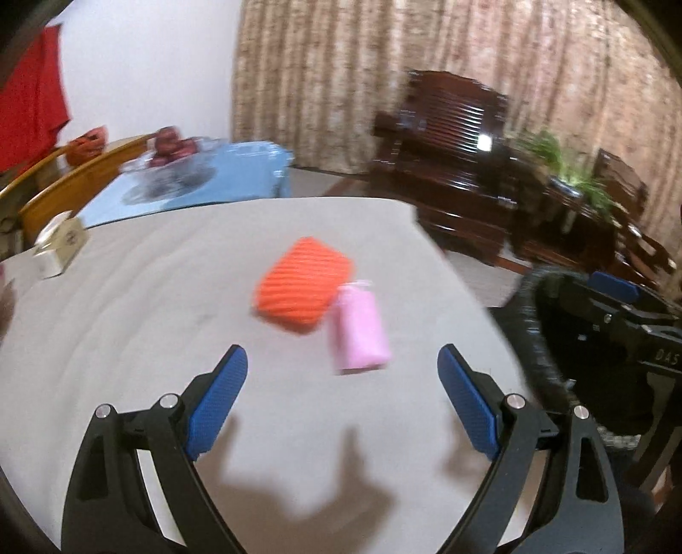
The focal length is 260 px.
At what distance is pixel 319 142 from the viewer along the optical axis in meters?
1.996

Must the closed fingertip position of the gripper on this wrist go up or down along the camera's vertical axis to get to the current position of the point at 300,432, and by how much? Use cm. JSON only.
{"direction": "down", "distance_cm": 8.2}

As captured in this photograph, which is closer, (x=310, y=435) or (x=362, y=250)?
(x=310, y=435)

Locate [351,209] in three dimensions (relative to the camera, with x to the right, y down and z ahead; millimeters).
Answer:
(14, -125, 458)

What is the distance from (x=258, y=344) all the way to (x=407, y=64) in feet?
6.702

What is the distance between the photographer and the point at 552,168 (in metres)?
1.135

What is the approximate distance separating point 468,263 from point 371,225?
1.035 metres

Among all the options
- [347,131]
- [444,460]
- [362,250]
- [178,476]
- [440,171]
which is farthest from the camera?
[347,131]

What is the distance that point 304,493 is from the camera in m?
0.137

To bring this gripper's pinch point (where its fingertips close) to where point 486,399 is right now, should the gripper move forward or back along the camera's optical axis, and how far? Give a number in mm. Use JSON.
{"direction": "back", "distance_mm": 61}

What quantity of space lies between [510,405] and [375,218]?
407 millimetres

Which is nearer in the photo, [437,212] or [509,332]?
[509,332]

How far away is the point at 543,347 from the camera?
212 millimetres

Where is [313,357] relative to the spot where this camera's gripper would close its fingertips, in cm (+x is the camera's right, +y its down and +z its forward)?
(-2.7, 3.6, 9.9)

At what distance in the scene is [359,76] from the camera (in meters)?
1.573

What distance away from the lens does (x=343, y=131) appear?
1898 mm

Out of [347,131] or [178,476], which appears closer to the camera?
[178,476]

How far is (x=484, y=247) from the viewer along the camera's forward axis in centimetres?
123.3

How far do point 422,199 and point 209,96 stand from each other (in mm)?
1917

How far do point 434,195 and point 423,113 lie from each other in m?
0.746

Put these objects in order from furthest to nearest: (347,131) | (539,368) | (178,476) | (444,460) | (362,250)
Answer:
(347,131)
(362,250)
(539,368)
(444,460)
(178,476)

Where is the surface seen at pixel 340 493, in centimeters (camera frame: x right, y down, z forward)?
(-0.2, 15.1, 14.0)

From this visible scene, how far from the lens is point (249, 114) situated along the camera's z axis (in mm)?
1937

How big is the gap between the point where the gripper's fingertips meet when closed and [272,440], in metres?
0.107

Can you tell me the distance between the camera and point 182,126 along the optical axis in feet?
4.778

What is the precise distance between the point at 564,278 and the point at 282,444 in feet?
1.555

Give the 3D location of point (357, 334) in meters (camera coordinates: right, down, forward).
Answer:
(0.012, 0.047, 0.221)
